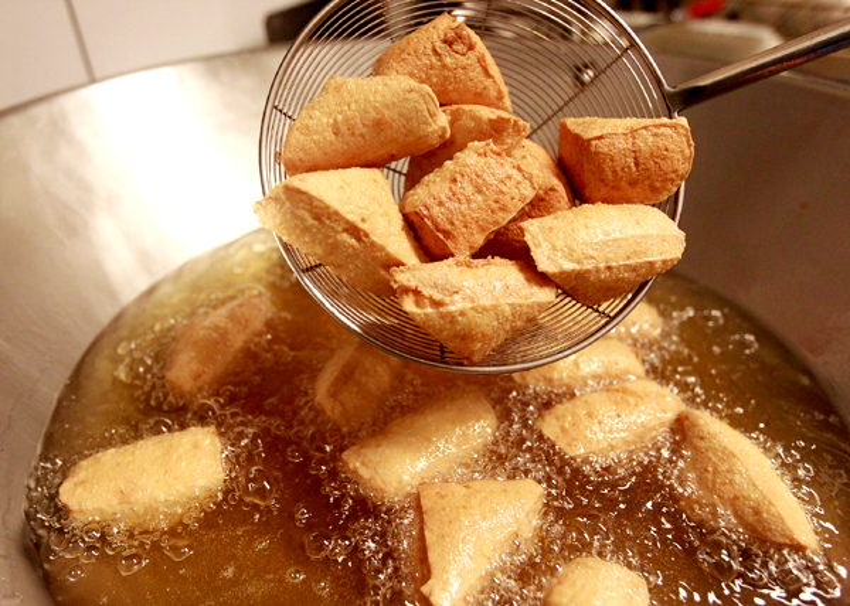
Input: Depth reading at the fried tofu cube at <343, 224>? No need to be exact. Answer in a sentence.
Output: The fried tofu cube at <343, 224> appears at a camera distance of 29 centimetres.
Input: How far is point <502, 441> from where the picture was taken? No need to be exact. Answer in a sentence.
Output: Point <502, 441> sits 34 centimetres from the camera.
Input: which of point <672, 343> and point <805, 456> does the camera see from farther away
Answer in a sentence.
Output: Of point <672, 343> and point <805, 456>, the camera is farther from point <672, 343>.
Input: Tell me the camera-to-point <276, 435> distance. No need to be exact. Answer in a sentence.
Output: The camera sees point <276, 435> at a depth of 34 centimetres.
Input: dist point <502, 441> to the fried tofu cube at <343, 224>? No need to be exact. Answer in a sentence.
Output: Between point <502, 441> and the fried tofu cube at <343, 224>, the distance is 12 centimetres.
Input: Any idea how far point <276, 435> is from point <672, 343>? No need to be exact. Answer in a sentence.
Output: From point <276, 435> to point <672, 343> it is 21 centimetres.
